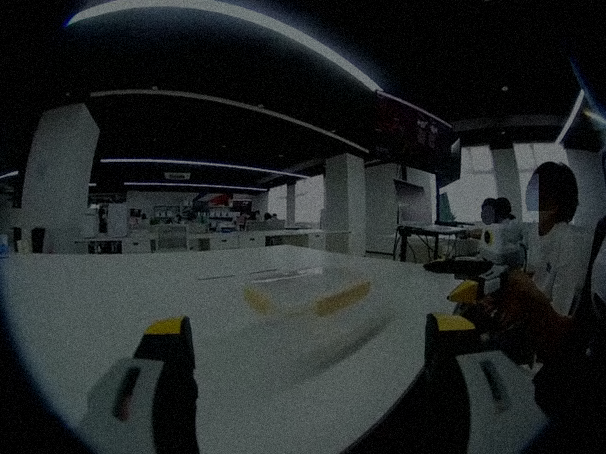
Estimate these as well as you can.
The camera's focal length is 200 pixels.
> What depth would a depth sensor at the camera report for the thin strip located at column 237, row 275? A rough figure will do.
Approximately 62 cm.
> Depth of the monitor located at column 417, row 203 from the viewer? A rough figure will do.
99 cm, roughly.
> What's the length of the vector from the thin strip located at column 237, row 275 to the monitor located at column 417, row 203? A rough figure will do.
About 97 cm.
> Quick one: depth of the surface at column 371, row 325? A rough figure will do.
It's 30 cm away.
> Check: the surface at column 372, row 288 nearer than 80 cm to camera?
yep
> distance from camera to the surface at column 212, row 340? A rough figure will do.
About 24 cm from the camera.
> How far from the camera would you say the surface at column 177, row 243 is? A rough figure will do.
203 cm or so.
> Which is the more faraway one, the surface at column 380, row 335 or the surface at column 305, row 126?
The surface at column 305, row 126 lies farther out.
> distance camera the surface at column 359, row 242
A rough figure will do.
About 472 cm from the camera.
